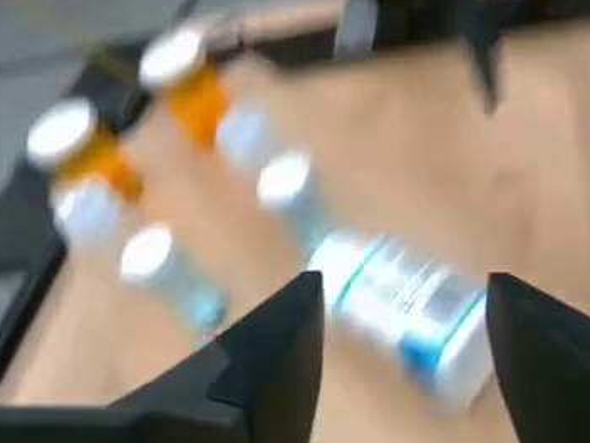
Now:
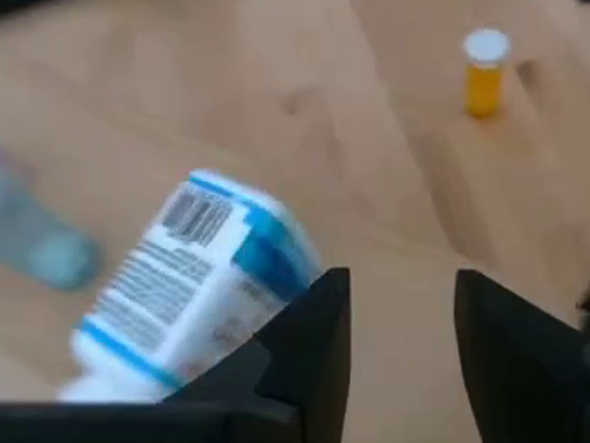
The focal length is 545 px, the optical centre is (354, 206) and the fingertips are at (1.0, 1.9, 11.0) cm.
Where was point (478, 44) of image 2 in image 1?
out of view
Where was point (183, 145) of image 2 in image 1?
[410, 193]
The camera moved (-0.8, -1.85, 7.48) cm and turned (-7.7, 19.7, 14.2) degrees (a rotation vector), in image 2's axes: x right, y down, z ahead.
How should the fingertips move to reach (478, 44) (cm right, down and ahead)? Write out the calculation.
Match in image 1: out of view, so can't triangulate
Estimated depth ≈ 33.8 cm
Right of the camera = (x - centre x) · depth / focal length = (478 - 354) · 33.8 / 545 = 7.7 cm
Down from the camera = (y - centre y) · depth / focal length = (44 - 206) · 33.8 / 545 = -10.0 cm
From the fingertips = (right, down, depth) - fingertips = (7.7, -10.0, 33.8) - (1.0, 1.9, 11.0) = (6.7, -11.9, 22.8) cm
Between the fingers? no
